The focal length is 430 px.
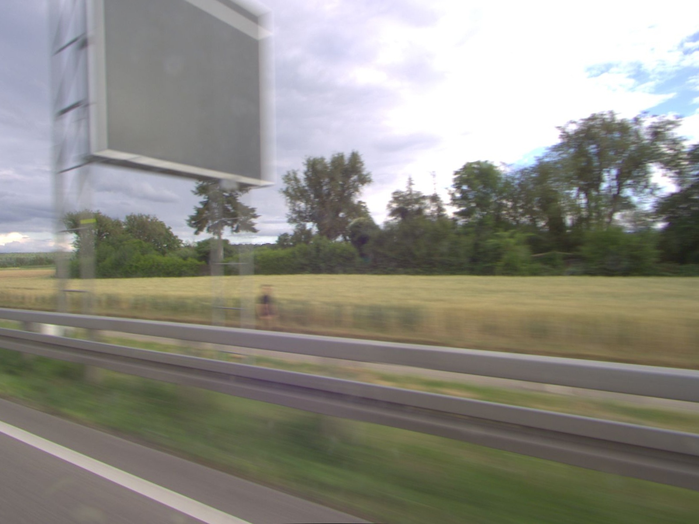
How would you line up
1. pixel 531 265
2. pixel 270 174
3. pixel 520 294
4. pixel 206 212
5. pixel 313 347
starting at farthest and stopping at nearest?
pixel 206 212 → pixel 531 265 → pixel 520 294 → pixel 313 347 → pixel 270 174

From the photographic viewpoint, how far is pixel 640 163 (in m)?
40.5

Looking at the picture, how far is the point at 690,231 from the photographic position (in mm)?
30450

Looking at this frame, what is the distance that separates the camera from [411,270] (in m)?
37.2

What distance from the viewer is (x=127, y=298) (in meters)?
21.3

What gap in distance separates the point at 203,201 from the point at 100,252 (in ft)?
70.1

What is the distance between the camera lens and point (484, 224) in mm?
39122

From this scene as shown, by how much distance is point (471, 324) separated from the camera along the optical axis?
13.2 m

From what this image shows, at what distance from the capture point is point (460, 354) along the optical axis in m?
11.9

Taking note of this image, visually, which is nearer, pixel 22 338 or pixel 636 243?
pixel 22 338

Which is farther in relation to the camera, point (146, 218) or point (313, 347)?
point (146, 218)

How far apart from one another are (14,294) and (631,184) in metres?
52.7

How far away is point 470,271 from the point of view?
35.0m

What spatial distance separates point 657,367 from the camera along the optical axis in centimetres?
981

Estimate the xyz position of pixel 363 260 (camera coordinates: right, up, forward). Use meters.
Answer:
(1.28, 0.11, 40.41)

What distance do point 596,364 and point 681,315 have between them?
3003mm

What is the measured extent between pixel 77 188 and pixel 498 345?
1034cm

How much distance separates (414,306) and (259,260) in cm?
3217

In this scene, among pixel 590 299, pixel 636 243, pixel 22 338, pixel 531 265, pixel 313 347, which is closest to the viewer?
pixel 22 338

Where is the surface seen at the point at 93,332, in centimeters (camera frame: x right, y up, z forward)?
(-352, -93, 575)

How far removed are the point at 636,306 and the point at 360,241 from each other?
3634cm

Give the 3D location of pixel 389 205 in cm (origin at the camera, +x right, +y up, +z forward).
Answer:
(426, 578, 4609)

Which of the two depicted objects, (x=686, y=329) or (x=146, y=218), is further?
(x=146, y=218)
